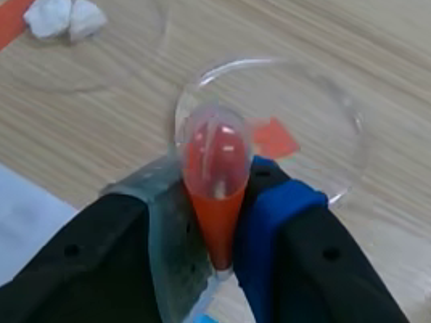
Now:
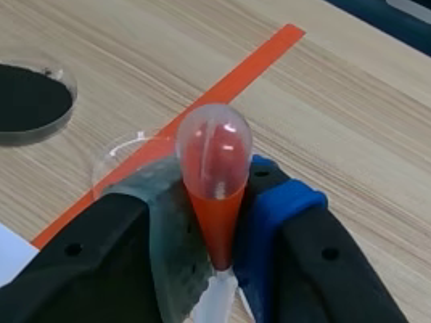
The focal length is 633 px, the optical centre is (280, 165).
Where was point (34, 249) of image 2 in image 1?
out of view
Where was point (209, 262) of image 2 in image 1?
on the gripper
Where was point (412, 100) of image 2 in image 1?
out of view
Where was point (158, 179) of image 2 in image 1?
on the gripper
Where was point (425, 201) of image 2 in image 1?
[427, 30]
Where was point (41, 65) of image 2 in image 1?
out of view
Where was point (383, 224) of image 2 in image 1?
[372, 58]
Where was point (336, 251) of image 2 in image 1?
on the gripper
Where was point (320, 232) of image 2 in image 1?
on the gripper
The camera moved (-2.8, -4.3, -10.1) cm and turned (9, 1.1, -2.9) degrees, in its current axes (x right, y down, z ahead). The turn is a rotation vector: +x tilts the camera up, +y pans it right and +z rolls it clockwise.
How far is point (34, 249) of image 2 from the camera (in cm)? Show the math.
In image 1: out of view, so can't triangulate
Estimated depth ≈ 36.7 cm
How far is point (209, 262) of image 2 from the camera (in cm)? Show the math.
In image 1: it moves with the camera, so can't triangulate
Estimated depth ≈ 12.2 cm
